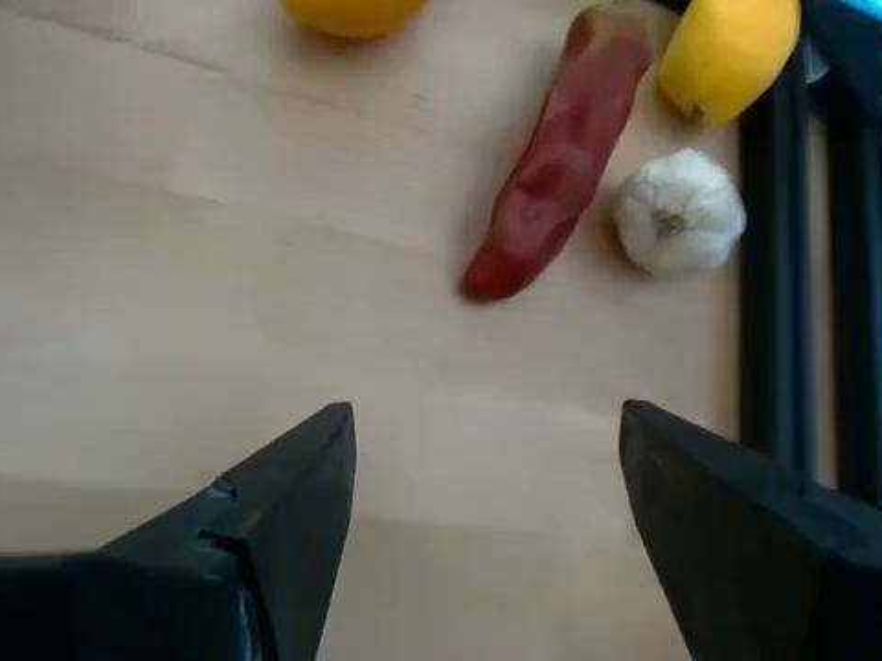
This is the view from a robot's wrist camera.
lateral move to align with the dark red chili ... Right by 3.5 centimetres.
TCP lateral offset to the garlic bulb ... Right by 8.5 centimetres.
pre-approach end effector alignment for the lemon ... Right by 11.3 centimetres and up by 7.7 centimetres.
